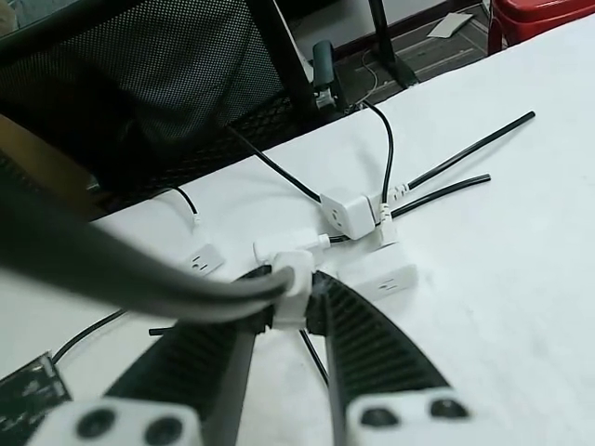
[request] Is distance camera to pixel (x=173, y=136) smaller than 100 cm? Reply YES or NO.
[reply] YES
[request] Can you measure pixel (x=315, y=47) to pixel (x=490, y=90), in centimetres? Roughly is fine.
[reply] It's about 54 cm.
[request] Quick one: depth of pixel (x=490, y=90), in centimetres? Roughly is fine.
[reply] It's roughly 38 cm from the lens.
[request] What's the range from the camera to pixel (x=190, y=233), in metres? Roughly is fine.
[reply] Somewhere near 0.41 m.
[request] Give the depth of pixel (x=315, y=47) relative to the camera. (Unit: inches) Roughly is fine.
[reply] 33 in or so.
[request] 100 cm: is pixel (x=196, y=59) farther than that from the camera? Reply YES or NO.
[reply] NO
